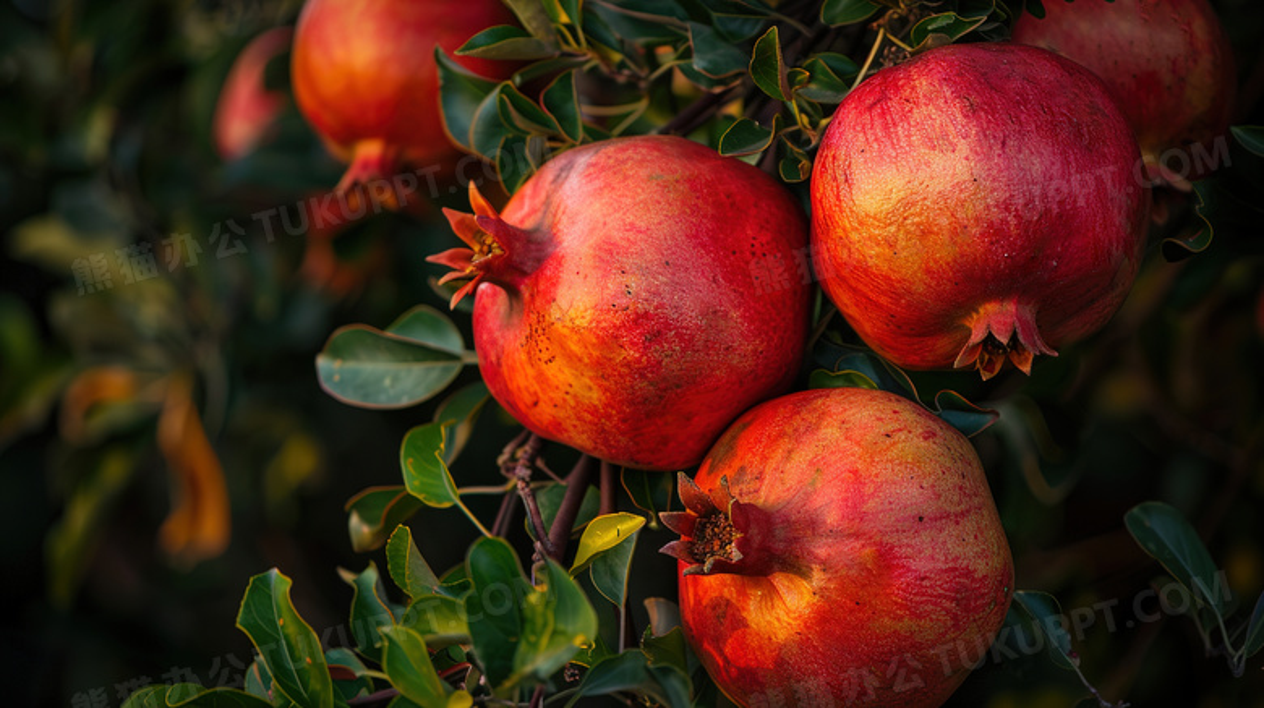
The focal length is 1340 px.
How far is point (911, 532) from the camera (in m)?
0.325
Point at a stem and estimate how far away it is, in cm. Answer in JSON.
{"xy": [569, 506], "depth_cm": 39.4}
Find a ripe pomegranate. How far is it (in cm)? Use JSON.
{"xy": [634, 298], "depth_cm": 34.3}
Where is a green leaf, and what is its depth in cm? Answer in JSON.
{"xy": [495, 606], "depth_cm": 32.5}
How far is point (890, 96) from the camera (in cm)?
33.3
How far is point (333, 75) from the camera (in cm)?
47.6
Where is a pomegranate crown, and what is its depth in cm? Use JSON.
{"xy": [477, 245], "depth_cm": 36.6}
